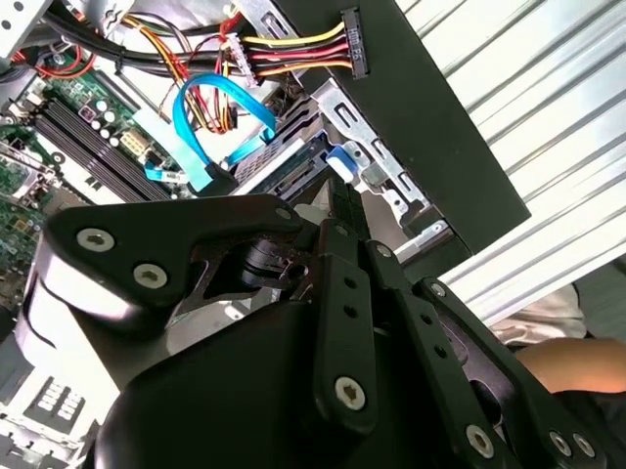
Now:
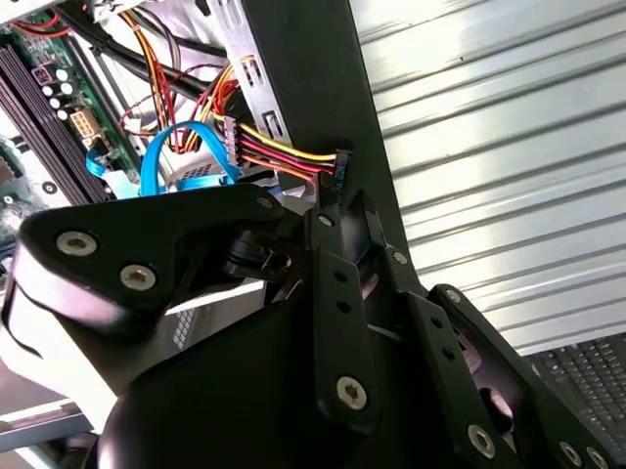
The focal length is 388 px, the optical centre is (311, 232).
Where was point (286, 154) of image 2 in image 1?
[295, 49]
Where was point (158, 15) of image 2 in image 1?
[158, 14]
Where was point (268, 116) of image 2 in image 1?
[267, 19]
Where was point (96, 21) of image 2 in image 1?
[106, 35]
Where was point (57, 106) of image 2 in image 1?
[107, 135]
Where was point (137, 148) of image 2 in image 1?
hidden
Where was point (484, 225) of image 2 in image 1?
[558, 97]
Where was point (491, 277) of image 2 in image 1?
[589, 154]
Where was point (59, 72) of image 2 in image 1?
[99, 104]
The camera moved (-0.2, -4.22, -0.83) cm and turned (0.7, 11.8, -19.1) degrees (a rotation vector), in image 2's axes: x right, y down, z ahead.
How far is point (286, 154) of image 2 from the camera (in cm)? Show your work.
In image 1: (295, 49)
Lens distortion: small
Without the rotation = (295, 49) rotated by (-0.7, -11.8, 19.1) degrees = (277, 44)
Shift in y = 44 − 154 = -110 px
Pixels from centre = 44 − 232 = -188 px
Depth = (focal length × move down − pixels from centre × move ahead) / shift = (388 × (-4.22) − (-188) × (-0.83)) / (-110) = (-1637.36 − 156.04) / (-110) = -1793.4 / (-110) = 16.3 cm
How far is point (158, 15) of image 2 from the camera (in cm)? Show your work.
In image 1: (158, 14)
Lens distortion: small
Without the rotation = (158, 14) rotated by (-0.7, -11.8, 19.1) degrees = (150, -53)
Shift in y = -53 − 15 = -68 px
Pixels from centre = -53 − 232 = -285 px
Depth = (focal length × move down − pixels from centre × move ahead) / shift = (388 × (-4.22) − (-285) × (-0.83)) / (-68) = (-1637.36 − 236.55) / (-68) = -1873.91 / (-68) = 27.6 cm
